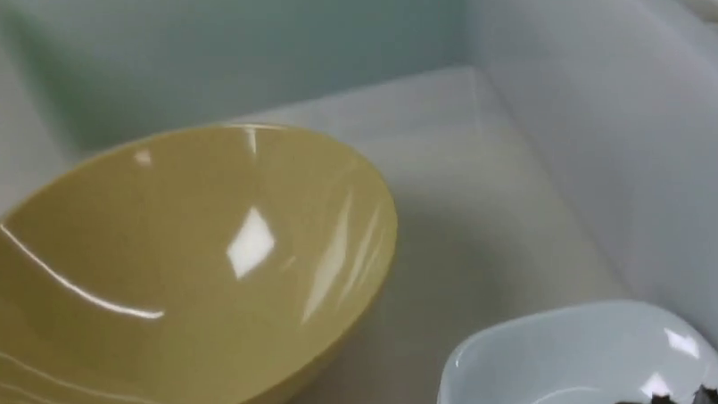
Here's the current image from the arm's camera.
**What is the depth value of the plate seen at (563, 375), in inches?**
15.0

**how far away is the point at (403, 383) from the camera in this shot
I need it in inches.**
16.5

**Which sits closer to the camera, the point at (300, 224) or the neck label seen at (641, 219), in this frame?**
not visible

